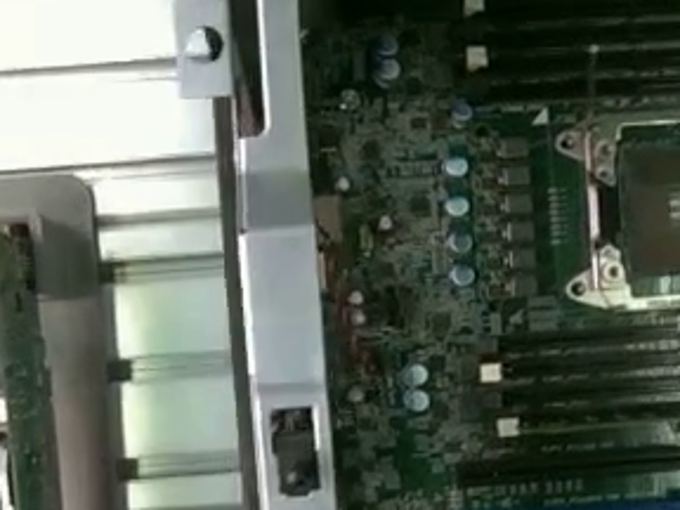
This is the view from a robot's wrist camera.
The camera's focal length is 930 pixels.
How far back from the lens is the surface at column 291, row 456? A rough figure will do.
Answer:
8 in
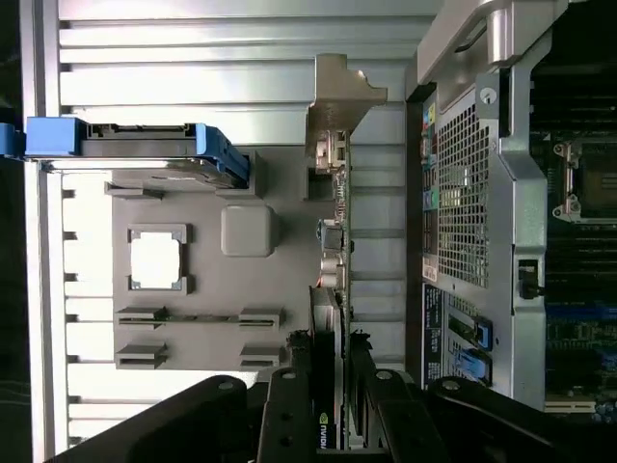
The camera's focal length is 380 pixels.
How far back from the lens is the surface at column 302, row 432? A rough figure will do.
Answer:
3 in
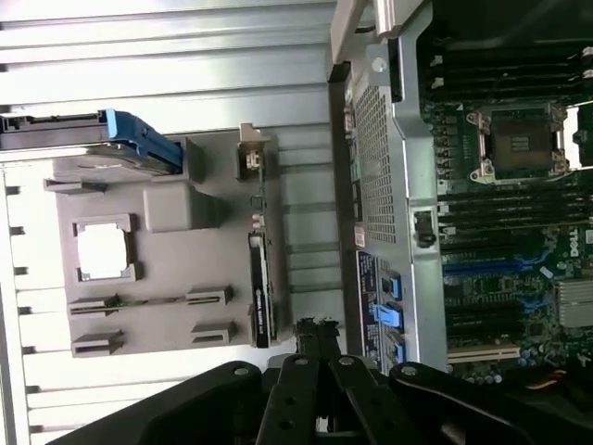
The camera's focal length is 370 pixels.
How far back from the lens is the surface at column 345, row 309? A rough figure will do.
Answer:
14 in
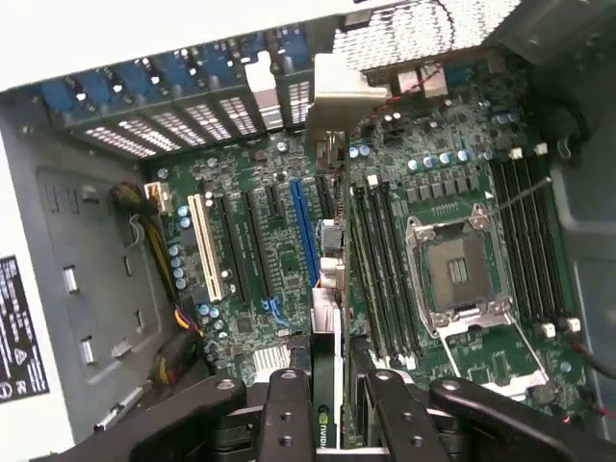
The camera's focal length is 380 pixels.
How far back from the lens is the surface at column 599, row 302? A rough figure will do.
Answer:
11 in
